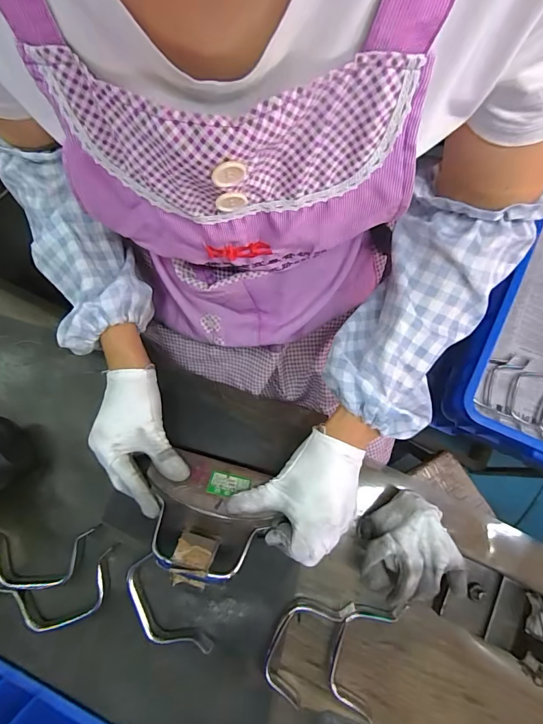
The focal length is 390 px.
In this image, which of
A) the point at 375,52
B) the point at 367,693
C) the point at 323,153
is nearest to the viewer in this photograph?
the point at 375,52

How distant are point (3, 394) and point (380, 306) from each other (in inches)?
17.31

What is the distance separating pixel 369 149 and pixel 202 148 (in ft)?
0.324

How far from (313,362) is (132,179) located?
312 millimetres

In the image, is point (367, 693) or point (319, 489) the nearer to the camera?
point (319, 489)

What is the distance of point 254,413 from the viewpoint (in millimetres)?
446

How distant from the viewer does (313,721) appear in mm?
385

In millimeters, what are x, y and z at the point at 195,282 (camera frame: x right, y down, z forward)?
(-77, -81, 391)

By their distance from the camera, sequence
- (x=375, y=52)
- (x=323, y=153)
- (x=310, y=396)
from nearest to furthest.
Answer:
(x=375, y=52), (x=323, y=153), (x=310, y=396)

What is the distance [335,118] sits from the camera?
0.221 meters

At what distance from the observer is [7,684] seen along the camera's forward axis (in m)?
0.374

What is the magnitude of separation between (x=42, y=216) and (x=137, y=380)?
177 millimetres

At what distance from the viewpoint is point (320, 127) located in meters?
0.219

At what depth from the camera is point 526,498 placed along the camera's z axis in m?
1.213

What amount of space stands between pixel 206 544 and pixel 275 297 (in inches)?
9.74

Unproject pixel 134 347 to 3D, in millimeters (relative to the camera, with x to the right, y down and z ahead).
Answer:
(-138, -15, 384)

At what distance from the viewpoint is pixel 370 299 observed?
0.398 metres

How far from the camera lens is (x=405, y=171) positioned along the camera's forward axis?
241 millimetres

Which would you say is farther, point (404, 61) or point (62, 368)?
point (62, 368)

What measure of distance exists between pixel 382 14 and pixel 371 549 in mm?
387

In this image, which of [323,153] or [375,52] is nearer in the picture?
[375,52]

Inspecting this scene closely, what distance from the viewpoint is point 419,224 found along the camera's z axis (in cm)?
33.6

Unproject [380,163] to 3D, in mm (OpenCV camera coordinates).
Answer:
(66, -121, 238)
